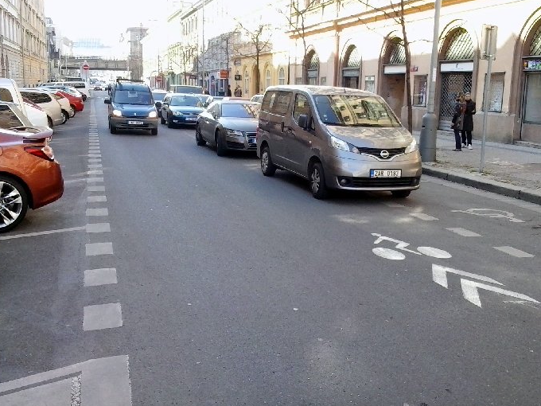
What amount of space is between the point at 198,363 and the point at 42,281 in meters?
2.34

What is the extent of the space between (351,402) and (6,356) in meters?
2.25

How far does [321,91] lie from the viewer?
36.6ft

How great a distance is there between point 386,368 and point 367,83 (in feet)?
85.3

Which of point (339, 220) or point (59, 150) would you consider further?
point (59, 150)

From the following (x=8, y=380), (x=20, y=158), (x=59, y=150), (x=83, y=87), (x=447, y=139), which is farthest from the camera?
(x=83, y=87)

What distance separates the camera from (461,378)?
3786mm

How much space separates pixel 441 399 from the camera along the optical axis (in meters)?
3.52

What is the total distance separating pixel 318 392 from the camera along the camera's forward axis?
3588 mm

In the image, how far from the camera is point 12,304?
499cm

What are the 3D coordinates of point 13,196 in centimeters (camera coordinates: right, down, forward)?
(-315, -8, 753)

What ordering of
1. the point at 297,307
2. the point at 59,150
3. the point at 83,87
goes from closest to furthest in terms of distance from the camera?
the point at 297,307 < the point at 59,150 < the point at 83,87

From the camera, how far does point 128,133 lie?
76.9 ft

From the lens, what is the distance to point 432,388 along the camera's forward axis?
365 cm

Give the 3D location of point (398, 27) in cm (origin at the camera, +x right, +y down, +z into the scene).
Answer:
(545, -748, 2575)

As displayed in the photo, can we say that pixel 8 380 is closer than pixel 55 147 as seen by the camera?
Yes

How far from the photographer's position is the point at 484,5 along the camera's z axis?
20329mm

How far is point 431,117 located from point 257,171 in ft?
15.2

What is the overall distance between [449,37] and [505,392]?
69.2ft

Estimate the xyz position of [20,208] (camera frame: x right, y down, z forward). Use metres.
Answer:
(-3.10, 0.07, 7.62)

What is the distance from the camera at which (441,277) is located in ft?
19.1

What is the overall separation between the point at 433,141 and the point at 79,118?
79.3 feet

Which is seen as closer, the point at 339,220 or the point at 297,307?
the point at 297,307
